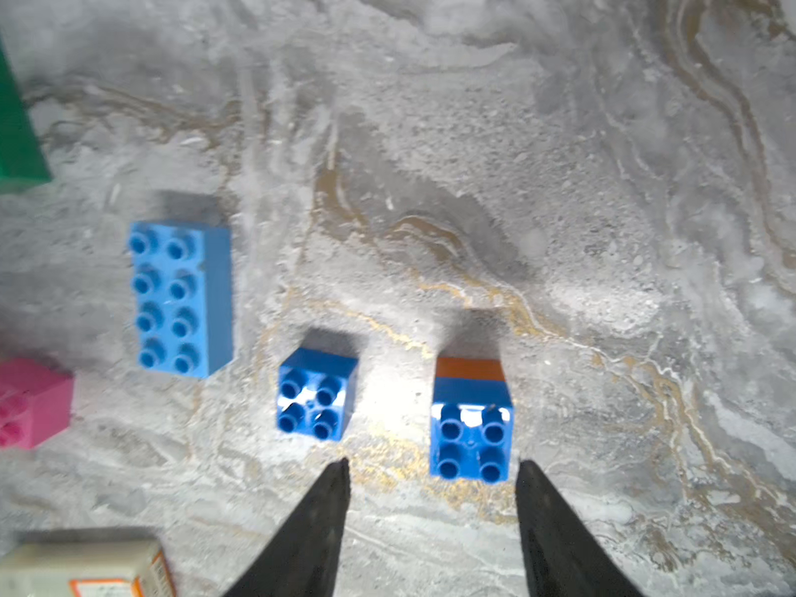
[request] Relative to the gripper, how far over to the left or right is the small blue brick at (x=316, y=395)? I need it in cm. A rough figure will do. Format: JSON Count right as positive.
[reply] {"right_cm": -5}
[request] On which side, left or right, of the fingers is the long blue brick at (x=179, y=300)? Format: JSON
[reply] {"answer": "left"}
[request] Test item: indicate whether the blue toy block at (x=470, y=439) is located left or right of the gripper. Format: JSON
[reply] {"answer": "right"}
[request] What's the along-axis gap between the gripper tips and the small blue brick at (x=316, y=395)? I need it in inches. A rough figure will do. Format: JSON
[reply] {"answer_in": 2}
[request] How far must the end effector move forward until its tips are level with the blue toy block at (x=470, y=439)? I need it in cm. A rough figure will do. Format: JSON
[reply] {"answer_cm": 3}
